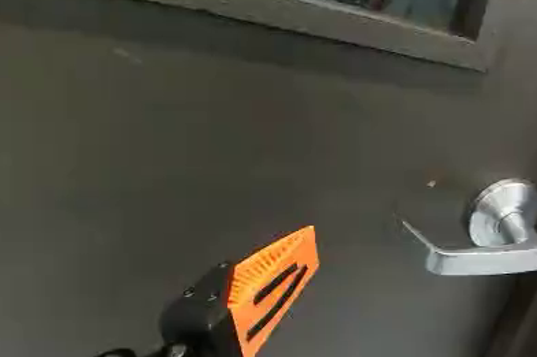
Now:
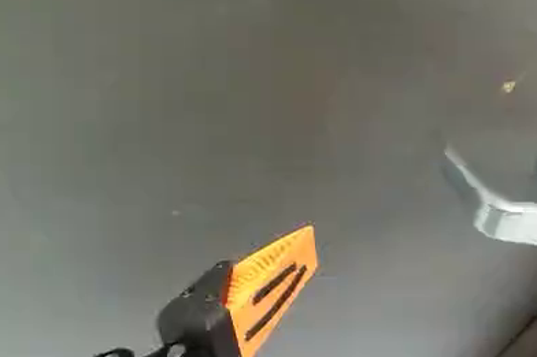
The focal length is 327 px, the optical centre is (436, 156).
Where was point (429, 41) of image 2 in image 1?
[379, 164]
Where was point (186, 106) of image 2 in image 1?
[222, 227]
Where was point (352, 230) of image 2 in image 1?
[339, 293]
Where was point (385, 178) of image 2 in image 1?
[360, 251]
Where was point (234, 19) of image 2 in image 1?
[258, 172]
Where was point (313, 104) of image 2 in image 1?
[308, 212]
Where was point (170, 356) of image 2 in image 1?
on the gripper
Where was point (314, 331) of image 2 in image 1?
out of view
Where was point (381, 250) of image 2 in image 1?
[361, 305]
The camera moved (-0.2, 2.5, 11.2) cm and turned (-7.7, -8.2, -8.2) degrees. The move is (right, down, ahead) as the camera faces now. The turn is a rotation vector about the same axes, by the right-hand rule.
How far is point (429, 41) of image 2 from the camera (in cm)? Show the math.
Match in image 1: (379, 164)
Lens distortion: small
Without the rotation = (379, 164) rotated by (7.7, 8.2, 8.2) degrees = (429, 115)
Disparity in y = 115 − 41 = 74 px
Pixels from centre = 115 − 156 = -41 px
Depth = (focal length × move down − pixels from centre × move ahead) / disparity = (327 × 2.5 − (-41) × 11.2) / 74 = (817.5 − (-459.2)) / 74 = 1276.7 / 74 = 17.3 cm
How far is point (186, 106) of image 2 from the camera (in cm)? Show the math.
Match in image 1: (222, 227)
Lens distortion: small
Without the rotation = (222, 227) rotated by (7.7, 8.2, 8.2) degrees = (282, 153)
Disparity in x = 282 − 186 = 96 px
Pixels from centre = 282 − 436 = -154 px
Depth = (focal length × move right − pixels from centre × move ahead) / disparity = (327 × (-0.2) − (-154) × 11.2) / 96 = (-65.4 − (-1724.8)) / 96 = 1659.4 / 96 = 17.3 cm
